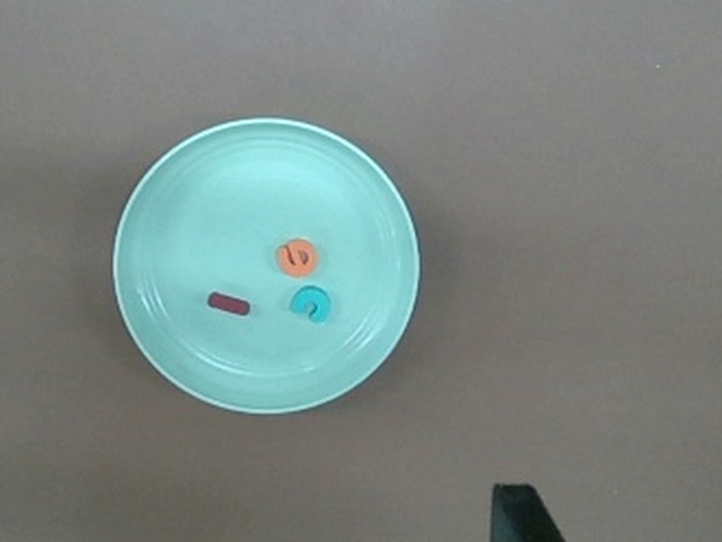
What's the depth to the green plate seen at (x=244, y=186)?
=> About 56.0 cm.
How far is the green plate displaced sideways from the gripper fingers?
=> Left by 2.6 cm.
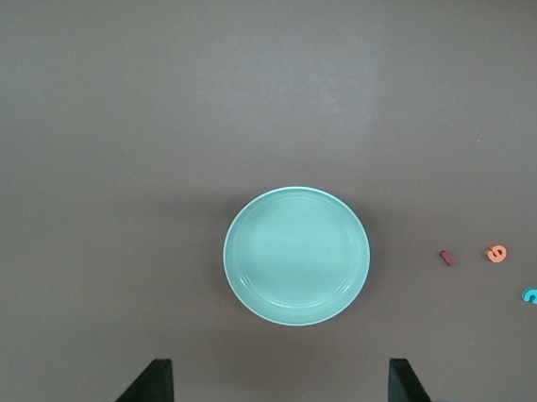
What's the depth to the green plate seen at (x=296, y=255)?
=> About 51.7 cm.
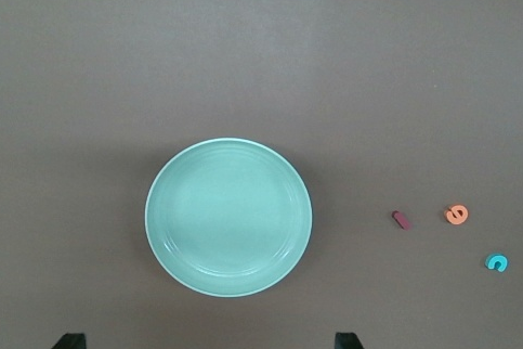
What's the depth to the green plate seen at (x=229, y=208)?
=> About 51.8 cm.
